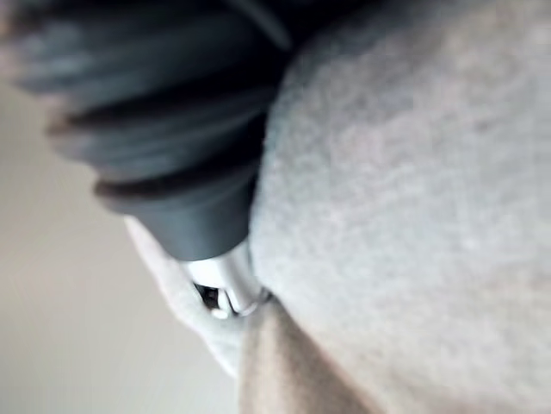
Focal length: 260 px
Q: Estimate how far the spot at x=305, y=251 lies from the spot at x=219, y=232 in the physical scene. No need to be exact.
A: 2 cm
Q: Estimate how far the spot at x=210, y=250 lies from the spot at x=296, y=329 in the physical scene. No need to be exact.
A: 3 cm
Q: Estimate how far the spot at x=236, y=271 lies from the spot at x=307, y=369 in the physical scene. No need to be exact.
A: 3 cm
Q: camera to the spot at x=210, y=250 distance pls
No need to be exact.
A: 7 cm
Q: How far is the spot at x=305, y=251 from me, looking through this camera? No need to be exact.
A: 6 cm
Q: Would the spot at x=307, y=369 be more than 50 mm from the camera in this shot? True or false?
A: True
